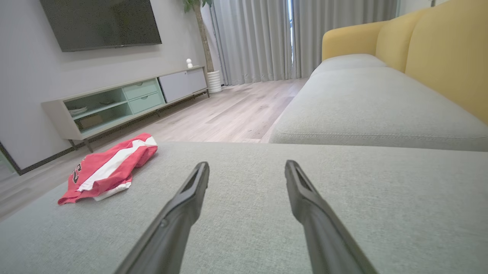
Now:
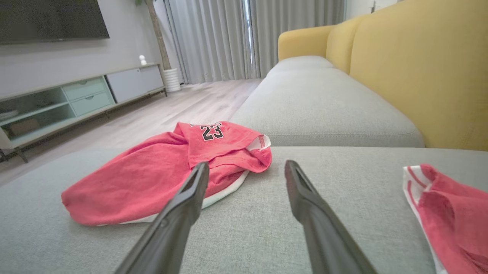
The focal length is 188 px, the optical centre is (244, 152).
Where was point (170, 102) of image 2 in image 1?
[212, 102]
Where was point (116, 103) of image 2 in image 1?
[166, 103]
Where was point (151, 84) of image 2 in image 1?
[196, 85]
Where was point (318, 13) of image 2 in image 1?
[366, 9]
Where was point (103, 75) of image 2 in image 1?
[156, 77]
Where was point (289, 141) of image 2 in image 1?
[345, 141]
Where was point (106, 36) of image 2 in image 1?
[159, 42]
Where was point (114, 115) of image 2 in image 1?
[164, 114]
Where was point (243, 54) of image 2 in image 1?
[284, 54]
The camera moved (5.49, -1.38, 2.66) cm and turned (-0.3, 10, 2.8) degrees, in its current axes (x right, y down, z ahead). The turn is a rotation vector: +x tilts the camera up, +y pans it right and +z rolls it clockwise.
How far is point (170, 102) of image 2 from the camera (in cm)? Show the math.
Match in image 1: (212, 102)
Lens distortion: small
With the camera's turn undone = (212, 102) rotated by (0.3, -10, -2.8) degrees = (174, 101)
Shift in x = 174 - 170 = 4 px, too small to triangulate
Estimated depth ≈ 257.1 cm
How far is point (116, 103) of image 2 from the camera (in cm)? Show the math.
Match in image 1: (166, 103)
Lens distortion: small
With the camera's turn undone = (166, 103) rotated by (0.3, -10, -2.8) degrees = (121, 102)
Shift in x = 121 - 116 = 5 px, too small to triangulate
Estimated depth ≈ 211.6 cm
